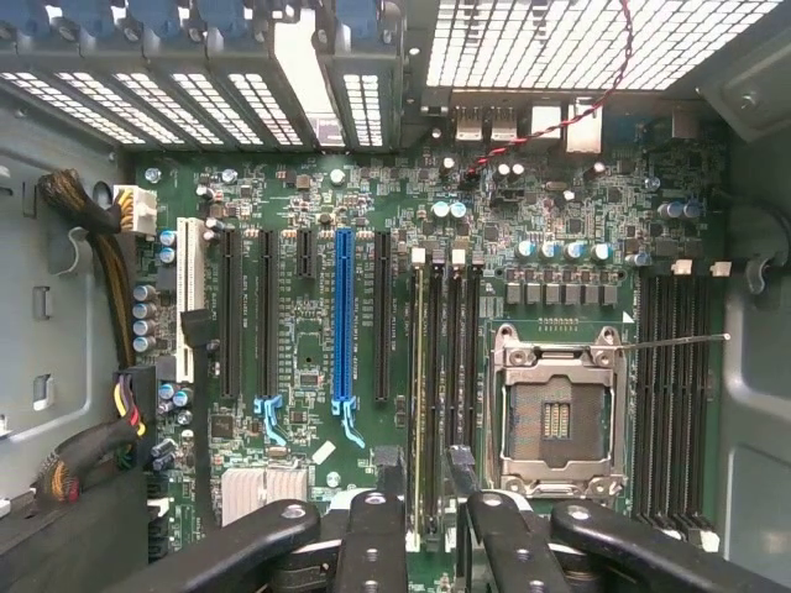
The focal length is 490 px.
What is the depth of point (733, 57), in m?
0.189
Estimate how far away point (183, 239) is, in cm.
25.0
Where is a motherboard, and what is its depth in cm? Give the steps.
Location: (418, 303)
Opposite edges: (159, 379), (714, 347)
Apparent span = √((714 - 159)² + (379 - 347)²) = 556 px
Actual span ≈ 30.3 cm
Distance from the camera = focal length × actual span / apparent span = 490 × 30.3 / 556 = 26.7 cm
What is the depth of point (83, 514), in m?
0.196
